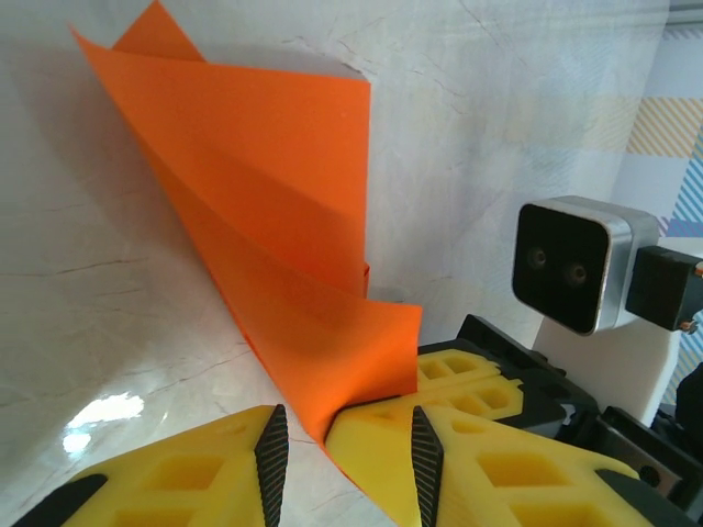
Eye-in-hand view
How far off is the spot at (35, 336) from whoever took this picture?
About 3.1 inches from the camera.

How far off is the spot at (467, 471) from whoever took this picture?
About 2.5 inches from the camera.

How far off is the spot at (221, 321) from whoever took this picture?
About 4.4 inches from the camera.

